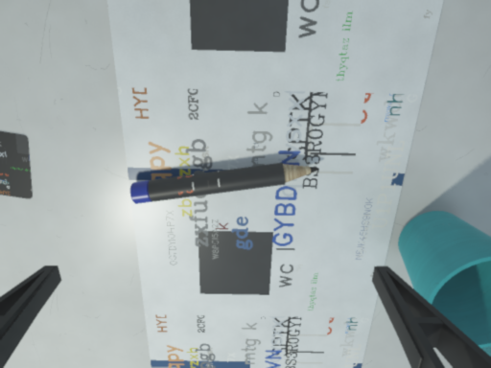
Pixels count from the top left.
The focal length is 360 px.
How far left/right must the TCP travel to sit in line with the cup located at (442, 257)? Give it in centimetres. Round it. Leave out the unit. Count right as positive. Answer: 14
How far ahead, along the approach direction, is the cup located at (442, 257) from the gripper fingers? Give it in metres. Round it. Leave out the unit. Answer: 0.11
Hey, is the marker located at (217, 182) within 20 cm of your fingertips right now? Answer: yes
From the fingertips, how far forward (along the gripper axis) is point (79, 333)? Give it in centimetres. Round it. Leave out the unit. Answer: 17
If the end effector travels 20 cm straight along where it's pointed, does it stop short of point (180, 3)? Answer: no
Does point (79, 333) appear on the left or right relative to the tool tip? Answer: left
